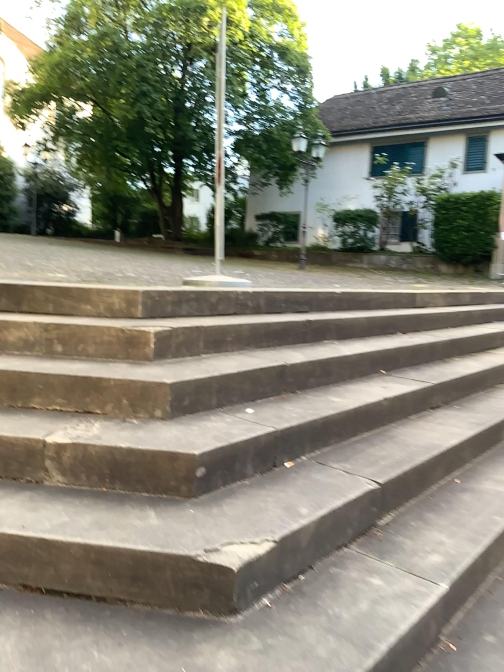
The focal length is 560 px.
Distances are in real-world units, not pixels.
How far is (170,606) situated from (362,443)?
1.21 m

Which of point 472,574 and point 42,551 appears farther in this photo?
point 472,574

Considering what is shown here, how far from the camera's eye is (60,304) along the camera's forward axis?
279cm

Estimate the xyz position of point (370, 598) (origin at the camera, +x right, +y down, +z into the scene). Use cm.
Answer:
(33, 74, 154)

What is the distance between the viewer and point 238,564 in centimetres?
143

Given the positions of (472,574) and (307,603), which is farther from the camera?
(472,574)

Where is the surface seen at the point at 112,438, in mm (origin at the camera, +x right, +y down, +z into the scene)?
(-446, 354, 1815)

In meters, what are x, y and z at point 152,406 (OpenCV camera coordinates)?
(-0.36, 0.29, 2.06)

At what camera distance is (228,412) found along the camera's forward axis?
2.17 meters

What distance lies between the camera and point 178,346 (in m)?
2.61

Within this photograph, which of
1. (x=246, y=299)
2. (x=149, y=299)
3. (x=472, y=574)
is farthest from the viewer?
(x=246, y=299)

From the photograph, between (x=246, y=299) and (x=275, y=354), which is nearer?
(x=275, y=354)

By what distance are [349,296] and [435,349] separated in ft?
2.38

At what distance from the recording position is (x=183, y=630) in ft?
4.44

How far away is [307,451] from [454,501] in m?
0.62

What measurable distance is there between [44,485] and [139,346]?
816mm

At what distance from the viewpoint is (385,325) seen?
4082 millimetres

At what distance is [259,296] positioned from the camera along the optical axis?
344 cm

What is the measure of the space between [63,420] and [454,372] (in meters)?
2.61

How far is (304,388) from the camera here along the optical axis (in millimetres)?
2715

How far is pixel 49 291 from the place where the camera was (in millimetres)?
2820

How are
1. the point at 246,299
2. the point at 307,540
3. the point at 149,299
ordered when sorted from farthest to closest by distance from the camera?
the point at 246,299 > the point at 149,299 > the point at 307,540

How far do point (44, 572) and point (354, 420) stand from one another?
4.83ft
